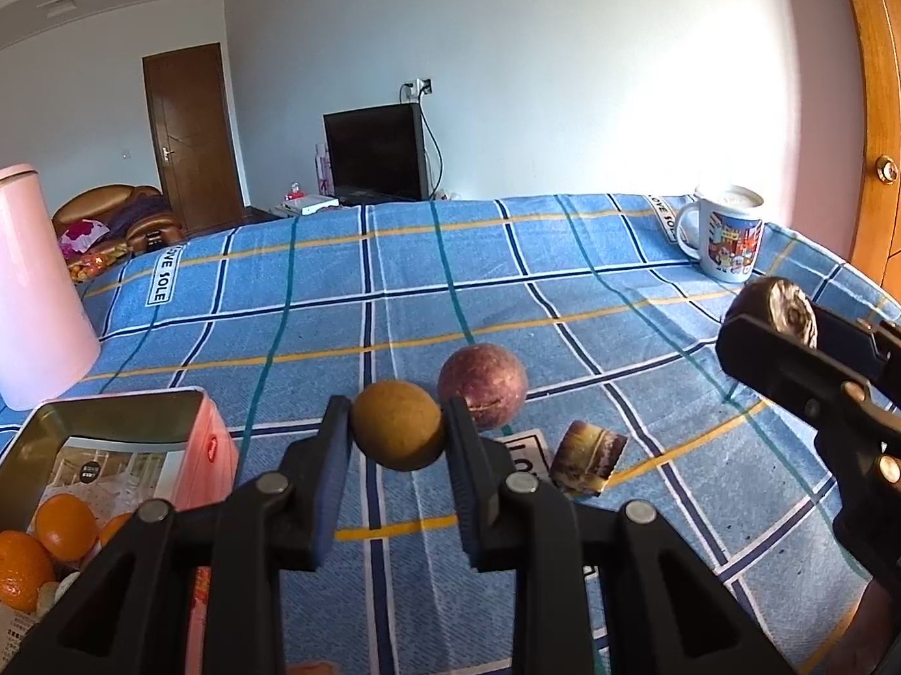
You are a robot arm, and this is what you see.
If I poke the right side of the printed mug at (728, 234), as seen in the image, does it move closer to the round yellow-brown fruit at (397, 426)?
yes

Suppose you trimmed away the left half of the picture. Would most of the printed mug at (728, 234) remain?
yes

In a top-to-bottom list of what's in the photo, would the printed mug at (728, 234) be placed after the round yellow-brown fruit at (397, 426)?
no

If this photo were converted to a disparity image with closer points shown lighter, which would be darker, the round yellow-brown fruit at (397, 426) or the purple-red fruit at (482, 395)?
the purple-red fruit

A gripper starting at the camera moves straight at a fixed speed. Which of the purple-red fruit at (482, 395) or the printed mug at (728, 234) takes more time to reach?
the printed mug

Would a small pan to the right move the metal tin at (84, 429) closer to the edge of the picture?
yes

